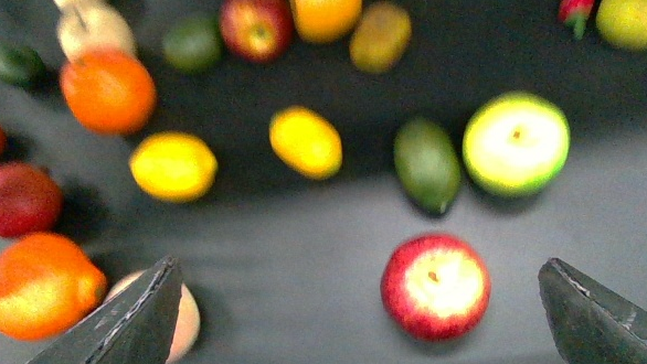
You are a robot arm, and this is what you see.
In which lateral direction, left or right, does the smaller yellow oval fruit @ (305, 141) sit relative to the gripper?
left
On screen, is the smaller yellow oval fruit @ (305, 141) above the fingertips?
yes
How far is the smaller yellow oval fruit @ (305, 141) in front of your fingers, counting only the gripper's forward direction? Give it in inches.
12.0 inches
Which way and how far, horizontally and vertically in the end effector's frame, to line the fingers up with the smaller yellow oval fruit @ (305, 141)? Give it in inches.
left: 1.0 inches / down: 4.5 inches
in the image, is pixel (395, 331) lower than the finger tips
yes
